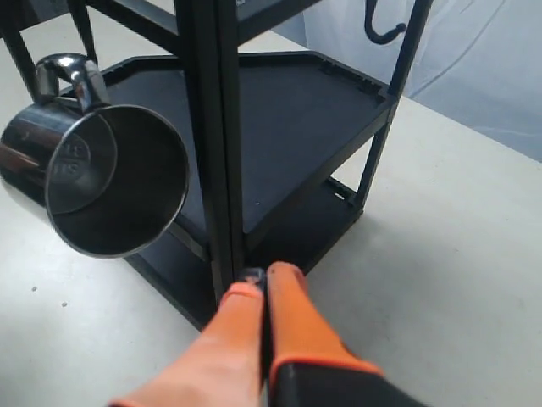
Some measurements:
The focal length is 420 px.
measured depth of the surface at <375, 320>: 43.6 centimetres
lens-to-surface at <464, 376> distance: 40.4 centimetres
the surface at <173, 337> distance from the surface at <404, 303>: 24.3 centimetres
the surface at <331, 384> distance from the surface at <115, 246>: 23.5 centimetres
